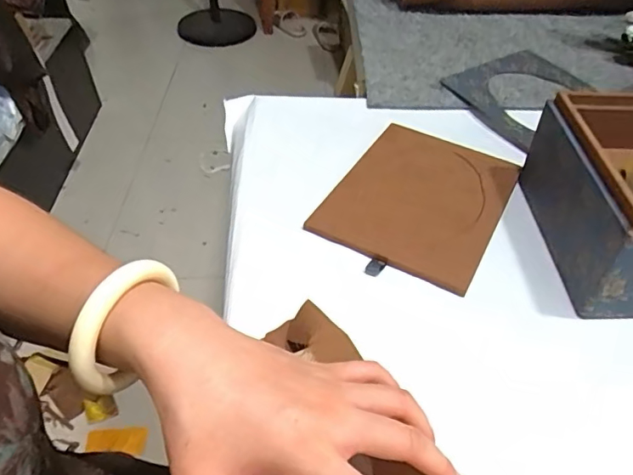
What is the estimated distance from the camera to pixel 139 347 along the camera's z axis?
0.896 ft

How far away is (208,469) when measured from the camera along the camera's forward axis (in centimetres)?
25.2

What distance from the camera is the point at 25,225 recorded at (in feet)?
1.163

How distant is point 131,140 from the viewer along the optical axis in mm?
1959

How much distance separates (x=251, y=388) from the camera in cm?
26.6

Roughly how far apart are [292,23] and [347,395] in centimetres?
242.5

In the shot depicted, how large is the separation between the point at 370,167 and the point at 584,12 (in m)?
0.504

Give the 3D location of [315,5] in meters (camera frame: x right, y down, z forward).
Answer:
(-0.002, -1.042, 2.306)

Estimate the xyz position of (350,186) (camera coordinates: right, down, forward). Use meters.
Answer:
(0.033, -0.050, 0.498)

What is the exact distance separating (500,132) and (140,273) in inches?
17.07

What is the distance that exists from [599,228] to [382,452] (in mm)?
229

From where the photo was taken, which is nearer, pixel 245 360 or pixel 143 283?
pixel 245 360

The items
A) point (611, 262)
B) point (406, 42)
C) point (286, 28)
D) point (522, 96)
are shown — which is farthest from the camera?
point (286, 28)

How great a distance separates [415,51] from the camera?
2.193ft

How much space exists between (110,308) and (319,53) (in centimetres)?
235.1

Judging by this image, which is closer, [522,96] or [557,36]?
[522,96]

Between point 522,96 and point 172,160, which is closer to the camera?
point 522,96

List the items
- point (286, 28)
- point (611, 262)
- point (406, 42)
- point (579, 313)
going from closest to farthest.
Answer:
point (611, 262), point (579, 313), point (406, 42), point (286, 28)

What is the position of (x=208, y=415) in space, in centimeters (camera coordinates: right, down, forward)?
(-5.2, 8.7, 25.5)

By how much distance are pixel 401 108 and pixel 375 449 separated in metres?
0.436

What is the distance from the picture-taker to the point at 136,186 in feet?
6.328

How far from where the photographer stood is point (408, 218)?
1.517 feet

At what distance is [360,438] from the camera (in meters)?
0.266
